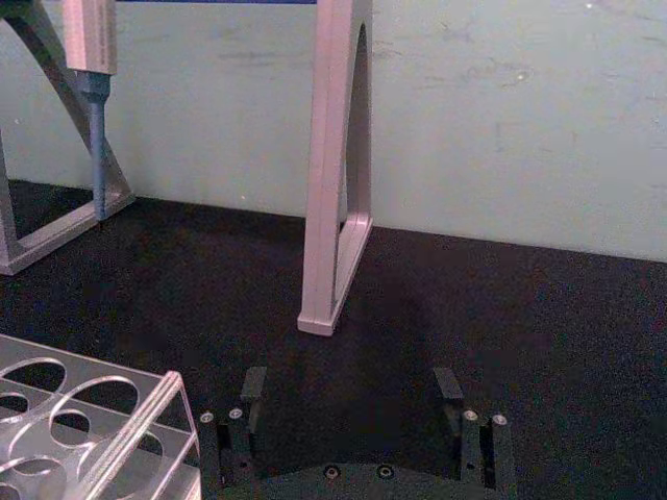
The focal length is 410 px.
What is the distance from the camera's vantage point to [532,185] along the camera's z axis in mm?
374

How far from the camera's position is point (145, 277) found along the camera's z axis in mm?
345

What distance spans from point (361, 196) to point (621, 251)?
0.25 meters

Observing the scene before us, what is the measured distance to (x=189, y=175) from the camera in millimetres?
463

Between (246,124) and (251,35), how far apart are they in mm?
82

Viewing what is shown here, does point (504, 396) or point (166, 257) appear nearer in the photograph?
point (504, 396)

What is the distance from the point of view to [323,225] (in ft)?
0.86

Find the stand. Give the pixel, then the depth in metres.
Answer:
(334,208), 0.259 metres

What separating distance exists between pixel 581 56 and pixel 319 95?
0.744 feet

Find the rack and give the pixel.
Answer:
(115, 427)

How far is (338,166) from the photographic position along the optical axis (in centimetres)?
25.1

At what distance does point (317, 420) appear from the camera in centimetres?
22.8

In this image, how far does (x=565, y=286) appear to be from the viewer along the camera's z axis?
337 millimetres

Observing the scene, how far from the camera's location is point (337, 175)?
0.25m

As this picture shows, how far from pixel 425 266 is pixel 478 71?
0.558 ft

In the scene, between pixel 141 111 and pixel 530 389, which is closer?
pixel 530 389

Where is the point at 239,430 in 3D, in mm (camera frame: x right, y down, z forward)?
(-29, 57, 130)

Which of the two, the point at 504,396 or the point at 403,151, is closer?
the point at 504,396

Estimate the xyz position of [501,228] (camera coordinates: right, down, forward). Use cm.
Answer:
(16.6, -2.1, 39.9)
